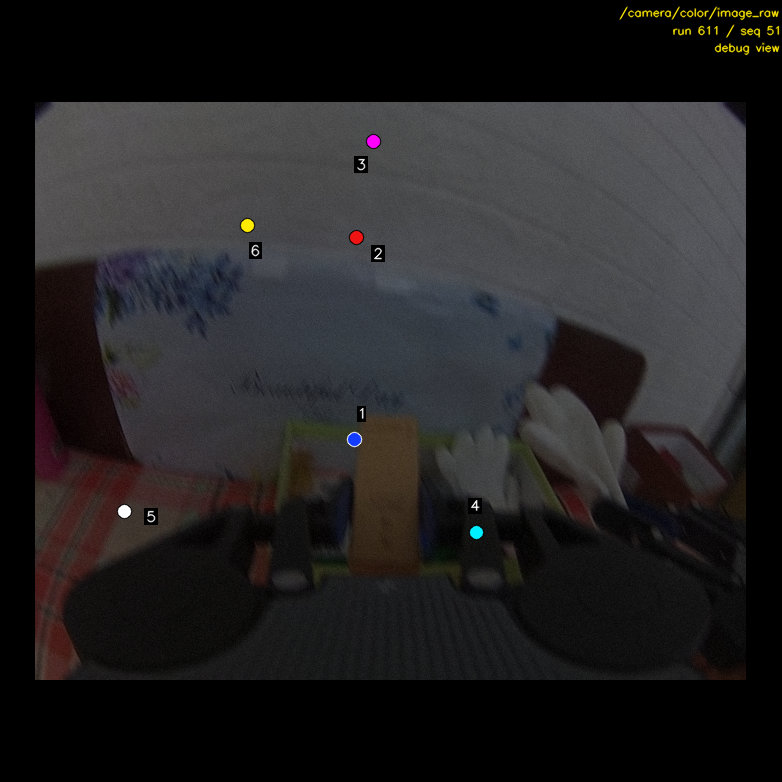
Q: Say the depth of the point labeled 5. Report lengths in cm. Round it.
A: 27
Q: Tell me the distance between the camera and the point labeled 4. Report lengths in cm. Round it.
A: 8
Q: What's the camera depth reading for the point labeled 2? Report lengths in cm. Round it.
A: 27
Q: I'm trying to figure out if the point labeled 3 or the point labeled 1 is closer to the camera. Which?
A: point labeled 3
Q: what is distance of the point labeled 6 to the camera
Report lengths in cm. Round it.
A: 24
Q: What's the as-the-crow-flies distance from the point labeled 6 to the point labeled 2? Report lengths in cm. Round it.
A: 10
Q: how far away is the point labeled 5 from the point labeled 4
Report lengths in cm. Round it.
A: 38
